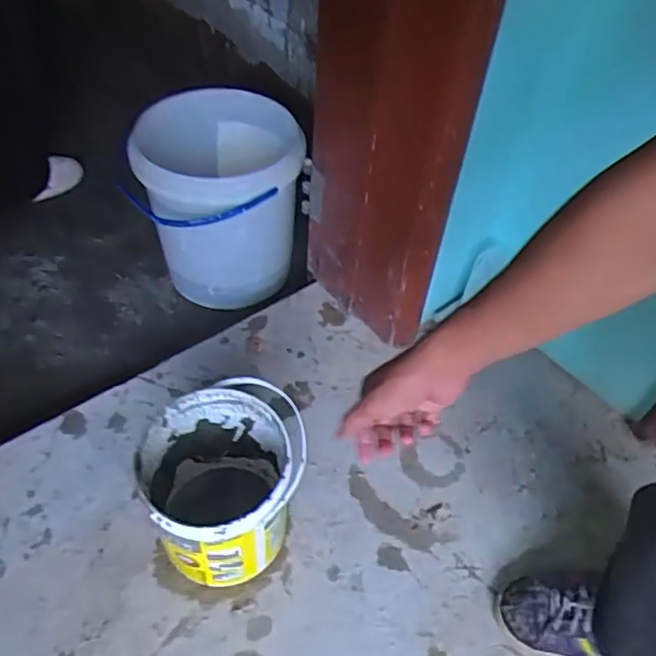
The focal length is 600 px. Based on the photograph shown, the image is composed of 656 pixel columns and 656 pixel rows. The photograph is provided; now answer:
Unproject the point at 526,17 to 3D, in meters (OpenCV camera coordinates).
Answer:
(0.243, -0.379, 0.730)

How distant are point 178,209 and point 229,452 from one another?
1.351 feet

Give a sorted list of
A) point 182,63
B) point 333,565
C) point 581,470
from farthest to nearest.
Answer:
point 182,63 > point 581,470 > point 333,565

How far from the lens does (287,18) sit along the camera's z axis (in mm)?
1215

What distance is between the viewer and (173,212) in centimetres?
98.8

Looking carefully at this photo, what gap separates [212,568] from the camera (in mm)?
719

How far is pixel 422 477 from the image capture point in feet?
2.886

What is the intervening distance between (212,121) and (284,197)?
0.915 ft

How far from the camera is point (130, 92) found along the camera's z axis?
1.546 meters

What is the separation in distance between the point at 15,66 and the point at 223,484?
1.210m

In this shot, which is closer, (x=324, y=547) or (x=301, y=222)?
(x=324, y=547)

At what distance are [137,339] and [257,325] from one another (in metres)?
0.265

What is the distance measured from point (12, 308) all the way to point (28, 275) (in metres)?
0.088

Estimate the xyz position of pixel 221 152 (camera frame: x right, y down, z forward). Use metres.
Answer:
(-0.213, -0.352, 1.200)

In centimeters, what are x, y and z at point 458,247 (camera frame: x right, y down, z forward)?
(22.0, -13.6, 100.5)

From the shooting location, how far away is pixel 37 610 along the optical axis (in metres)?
0.751

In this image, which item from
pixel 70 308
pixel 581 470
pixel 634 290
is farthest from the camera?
pixel 70 308

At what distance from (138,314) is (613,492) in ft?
2.922

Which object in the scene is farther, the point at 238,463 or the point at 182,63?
the point at 182,63

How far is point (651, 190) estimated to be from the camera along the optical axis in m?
0.330

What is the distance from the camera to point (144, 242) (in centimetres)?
125.2

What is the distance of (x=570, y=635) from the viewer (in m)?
0.702

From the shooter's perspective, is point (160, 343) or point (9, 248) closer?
point (160, 343)
